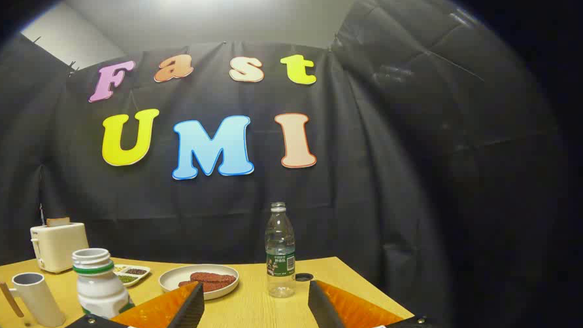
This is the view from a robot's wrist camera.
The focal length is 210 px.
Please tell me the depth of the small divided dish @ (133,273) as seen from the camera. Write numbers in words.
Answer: thirty-seven centimetres
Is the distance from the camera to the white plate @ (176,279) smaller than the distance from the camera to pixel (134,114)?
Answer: yes
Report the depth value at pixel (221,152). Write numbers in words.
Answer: eighty centimetres
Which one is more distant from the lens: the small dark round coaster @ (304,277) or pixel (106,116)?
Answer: pixel (106,116)
